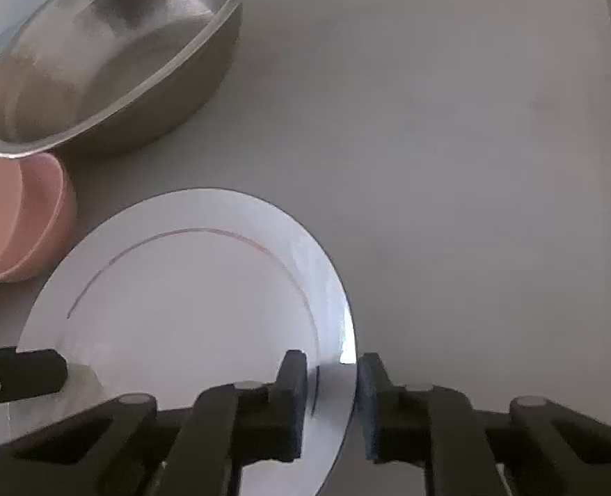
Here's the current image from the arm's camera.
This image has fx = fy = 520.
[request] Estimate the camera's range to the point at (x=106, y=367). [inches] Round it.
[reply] 7 in.
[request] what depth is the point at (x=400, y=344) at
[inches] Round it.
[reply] 7 in.
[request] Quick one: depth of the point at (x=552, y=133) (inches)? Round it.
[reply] 8 in.
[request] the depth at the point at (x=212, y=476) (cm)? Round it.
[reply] 7 cm.
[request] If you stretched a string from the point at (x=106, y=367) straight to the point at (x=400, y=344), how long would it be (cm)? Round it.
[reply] 11 cm.
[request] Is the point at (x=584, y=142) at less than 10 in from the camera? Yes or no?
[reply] Yes.
